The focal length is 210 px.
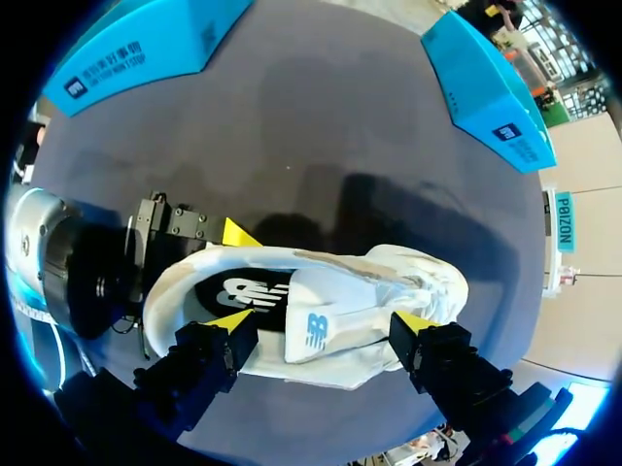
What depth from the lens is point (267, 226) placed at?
0.626ft

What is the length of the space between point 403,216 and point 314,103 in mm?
174

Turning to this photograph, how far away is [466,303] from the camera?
264 millimetres

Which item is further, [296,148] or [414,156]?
[414,156]

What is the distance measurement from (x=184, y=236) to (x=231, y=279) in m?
0.05

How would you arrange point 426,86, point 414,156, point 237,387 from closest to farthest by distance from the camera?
point 237,387
point 414,156
point 426,86

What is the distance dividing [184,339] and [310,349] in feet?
0.24

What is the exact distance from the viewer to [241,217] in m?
0.18

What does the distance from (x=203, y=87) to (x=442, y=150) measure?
34.9 cm

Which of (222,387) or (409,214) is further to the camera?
(409,214)

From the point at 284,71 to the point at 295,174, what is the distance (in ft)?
0.51

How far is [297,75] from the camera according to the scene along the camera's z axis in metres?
0.20

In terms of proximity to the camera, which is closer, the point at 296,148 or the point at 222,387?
the point at 222,387

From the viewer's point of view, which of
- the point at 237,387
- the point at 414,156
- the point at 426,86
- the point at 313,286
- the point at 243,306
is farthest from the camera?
the point at 426,86

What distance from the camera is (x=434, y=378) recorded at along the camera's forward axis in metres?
0.05

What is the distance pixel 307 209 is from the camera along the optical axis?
0.20m

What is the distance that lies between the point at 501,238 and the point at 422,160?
0.25 metres

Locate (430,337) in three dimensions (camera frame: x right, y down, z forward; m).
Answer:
(0.043, 0.040, 0.069)

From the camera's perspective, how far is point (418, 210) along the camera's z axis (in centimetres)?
23.7

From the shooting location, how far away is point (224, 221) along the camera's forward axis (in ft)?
0.45

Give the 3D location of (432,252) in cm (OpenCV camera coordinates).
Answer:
(14.2, 1.9, 24.2)

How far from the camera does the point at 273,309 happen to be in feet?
0.51

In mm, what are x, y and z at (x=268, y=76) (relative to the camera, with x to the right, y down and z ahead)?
(-71, -206, 191)
